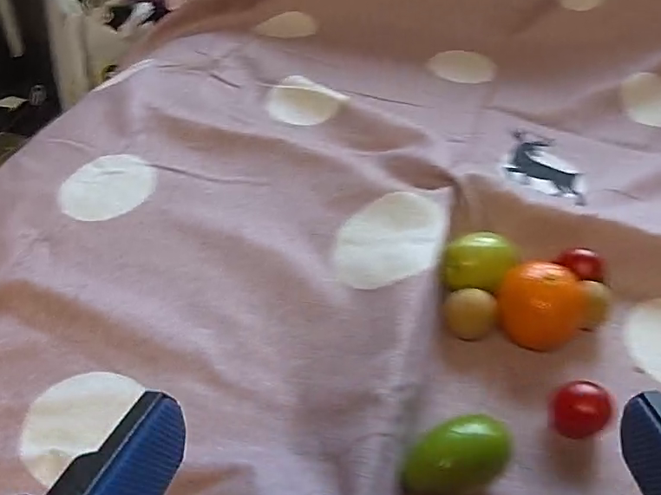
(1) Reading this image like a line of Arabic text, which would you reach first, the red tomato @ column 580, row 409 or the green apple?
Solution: The red tomato.
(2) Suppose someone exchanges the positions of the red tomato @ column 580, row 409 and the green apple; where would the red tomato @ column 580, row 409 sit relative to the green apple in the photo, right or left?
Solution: Left.
